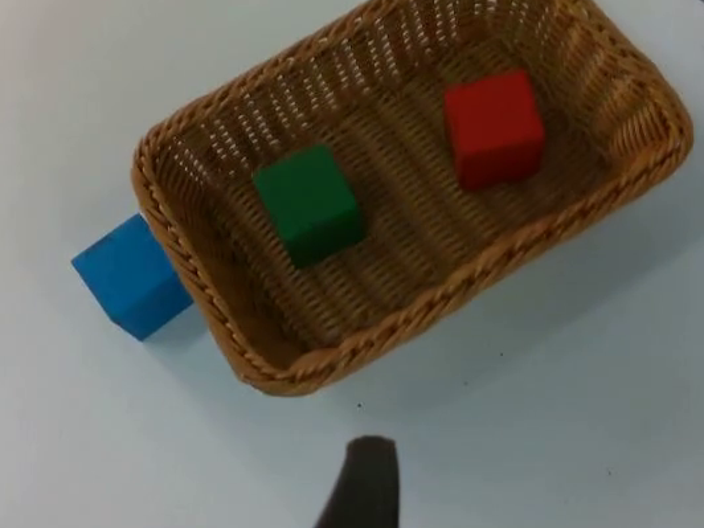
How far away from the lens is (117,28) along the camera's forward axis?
0.601 meters

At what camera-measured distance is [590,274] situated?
0.496 m

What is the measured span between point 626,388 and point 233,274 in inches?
9.52

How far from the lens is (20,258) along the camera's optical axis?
1.782 ft

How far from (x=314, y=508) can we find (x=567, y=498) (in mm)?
143

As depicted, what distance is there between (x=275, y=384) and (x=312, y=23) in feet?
0.938

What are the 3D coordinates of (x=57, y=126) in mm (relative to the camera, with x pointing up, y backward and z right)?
(98, -577, -208)

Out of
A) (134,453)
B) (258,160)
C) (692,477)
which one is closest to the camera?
(692,477)

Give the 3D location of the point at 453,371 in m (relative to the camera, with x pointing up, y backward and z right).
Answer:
(-0.065, -0.484, 0.061)

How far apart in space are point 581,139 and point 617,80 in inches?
1.76

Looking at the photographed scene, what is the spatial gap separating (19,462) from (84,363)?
0.227ft

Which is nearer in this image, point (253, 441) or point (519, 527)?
point (519, 527)

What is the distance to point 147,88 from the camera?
1.902ft

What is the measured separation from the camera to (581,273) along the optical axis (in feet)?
1.631

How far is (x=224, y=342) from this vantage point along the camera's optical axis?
0.437m

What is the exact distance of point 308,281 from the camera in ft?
1.649

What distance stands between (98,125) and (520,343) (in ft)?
1.076

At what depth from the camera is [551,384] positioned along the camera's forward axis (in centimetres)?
47.5

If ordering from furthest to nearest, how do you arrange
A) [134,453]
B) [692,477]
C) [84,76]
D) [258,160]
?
[84,76]
[258,160]
[134,453]
[692,477]

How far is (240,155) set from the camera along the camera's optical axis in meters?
0.527

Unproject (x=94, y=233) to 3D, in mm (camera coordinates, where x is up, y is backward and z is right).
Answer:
(20, -544, -173)

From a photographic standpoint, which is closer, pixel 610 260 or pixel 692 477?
pixel 692 477

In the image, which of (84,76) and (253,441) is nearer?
(253,441)
